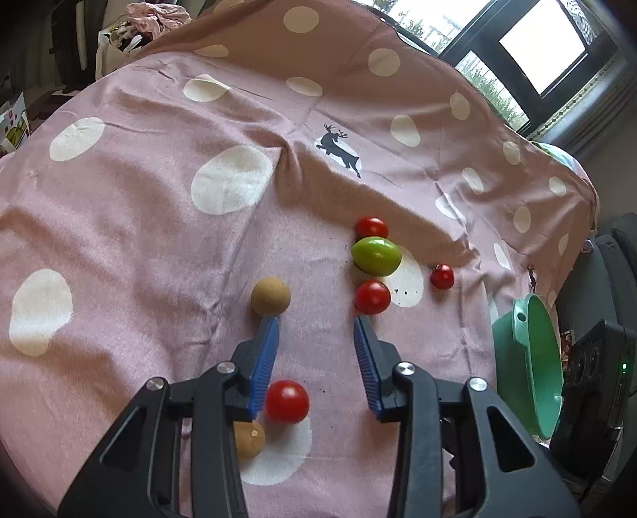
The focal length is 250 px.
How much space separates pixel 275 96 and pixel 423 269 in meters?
0.31

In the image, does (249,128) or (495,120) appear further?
(495,120)

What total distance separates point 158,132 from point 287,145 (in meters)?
0.13

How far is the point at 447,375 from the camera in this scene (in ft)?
0.64

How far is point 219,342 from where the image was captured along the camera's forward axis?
119 mm

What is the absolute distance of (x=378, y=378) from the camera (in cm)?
7.3

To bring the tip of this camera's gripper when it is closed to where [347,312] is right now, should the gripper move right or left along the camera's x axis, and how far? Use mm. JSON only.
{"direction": "right", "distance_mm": 23}

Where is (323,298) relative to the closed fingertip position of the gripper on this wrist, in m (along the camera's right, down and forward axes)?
(0.003, -0.006, 0.057)

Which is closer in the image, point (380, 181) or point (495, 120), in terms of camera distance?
point (380, 181)

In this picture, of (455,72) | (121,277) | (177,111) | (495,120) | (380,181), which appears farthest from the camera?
(495,120)

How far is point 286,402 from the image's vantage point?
0.12 meters

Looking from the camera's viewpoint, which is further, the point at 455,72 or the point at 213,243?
the point at 455,72

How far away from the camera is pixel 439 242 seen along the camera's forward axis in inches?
10.35

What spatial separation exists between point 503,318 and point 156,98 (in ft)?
1.61

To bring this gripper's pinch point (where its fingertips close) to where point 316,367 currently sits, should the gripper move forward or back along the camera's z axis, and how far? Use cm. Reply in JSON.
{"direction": "forward", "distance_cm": 2.8}

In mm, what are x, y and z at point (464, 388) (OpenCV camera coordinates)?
(51, 45, 66)

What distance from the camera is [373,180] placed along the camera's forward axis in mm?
290

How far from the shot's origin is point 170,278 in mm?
126

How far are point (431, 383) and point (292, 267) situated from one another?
0.455 feet

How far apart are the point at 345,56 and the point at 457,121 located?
0.28 meters

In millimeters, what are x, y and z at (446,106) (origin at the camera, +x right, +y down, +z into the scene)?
(271, -328, 395)

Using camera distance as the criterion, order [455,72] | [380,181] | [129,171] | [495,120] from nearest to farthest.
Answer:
1. [129,171]
2. [380,181]
3. [455,72]
4. [495,120]

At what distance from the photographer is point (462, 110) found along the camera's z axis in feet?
1.33

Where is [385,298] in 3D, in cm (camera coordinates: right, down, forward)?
(5.2, 3.0, 18.6)

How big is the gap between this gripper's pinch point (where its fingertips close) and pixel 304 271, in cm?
6.7

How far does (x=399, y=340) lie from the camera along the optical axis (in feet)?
0.66

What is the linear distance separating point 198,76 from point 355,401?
412mm
